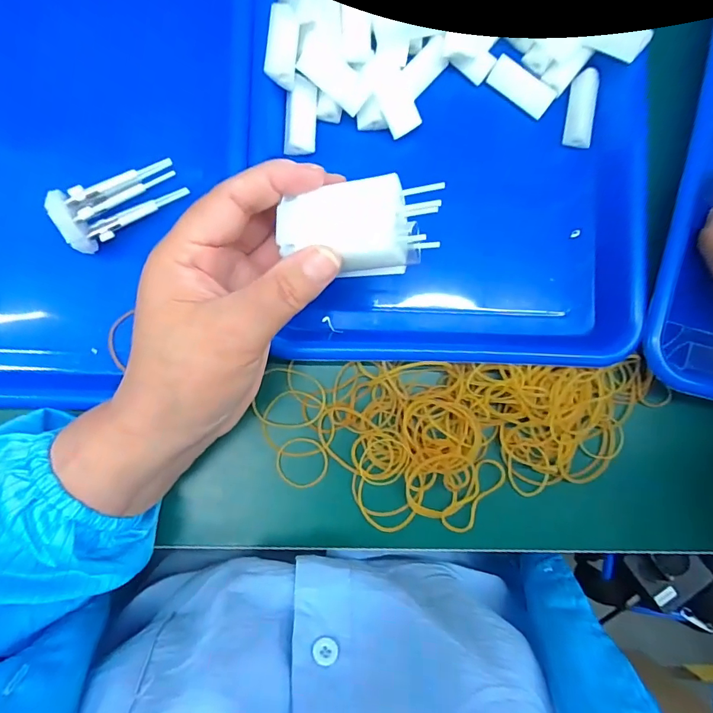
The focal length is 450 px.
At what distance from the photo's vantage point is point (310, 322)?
28.9 cm

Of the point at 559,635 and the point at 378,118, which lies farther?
the point at 378,118

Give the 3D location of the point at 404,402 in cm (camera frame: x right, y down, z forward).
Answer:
(3.1, 3.0, 28.9)

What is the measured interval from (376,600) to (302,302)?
6.42 inches

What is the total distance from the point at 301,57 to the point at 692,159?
9.94 inches

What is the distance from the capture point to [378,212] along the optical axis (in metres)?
0.191

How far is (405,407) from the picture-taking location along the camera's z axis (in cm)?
28.8

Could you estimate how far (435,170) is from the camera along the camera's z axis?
30.8 cm

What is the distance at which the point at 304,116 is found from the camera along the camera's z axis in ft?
0.934

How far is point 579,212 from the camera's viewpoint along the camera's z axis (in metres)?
0.304

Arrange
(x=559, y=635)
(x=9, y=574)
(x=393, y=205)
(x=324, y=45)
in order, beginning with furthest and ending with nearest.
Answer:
(x=324, y=45), (x=559, y=635), (x=9, y=574), (x=393, y=205)

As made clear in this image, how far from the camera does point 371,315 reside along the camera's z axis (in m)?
0.297

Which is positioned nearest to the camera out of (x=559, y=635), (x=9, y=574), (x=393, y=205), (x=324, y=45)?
(x=393, y=205)

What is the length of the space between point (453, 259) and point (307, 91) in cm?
14.3

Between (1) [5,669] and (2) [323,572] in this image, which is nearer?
(1) [5,669]

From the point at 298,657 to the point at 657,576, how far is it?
0.495 metres

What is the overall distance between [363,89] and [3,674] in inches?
13.80

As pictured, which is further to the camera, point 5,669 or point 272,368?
point 272,368

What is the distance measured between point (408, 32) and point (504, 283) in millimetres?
174

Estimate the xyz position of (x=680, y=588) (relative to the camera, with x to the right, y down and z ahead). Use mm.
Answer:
(374, 268, 515)

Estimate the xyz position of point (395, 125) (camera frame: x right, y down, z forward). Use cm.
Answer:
(2.5, -14.8, 28.6)

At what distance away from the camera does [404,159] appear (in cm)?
30.6

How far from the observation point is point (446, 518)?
0.291 meters
